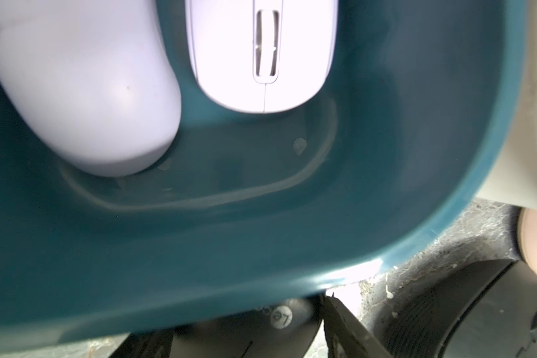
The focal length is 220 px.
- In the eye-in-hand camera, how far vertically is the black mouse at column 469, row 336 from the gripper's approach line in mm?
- Down: 16 millimetres.
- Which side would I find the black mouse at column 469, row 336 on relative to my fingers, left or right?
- Right.
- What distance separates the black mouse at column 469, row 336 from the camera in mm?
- 104 millimetres.
